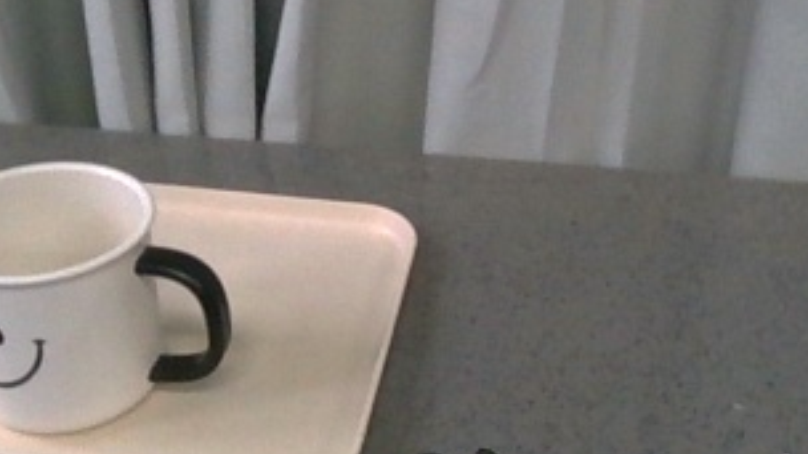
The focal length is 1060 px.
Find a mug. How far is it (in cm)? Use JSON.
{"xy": [38, 338], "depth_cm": 41.5}
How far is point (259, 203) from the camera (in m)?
0.606
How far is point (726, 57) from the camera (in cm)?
62.5
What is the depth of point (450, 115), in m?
0.649
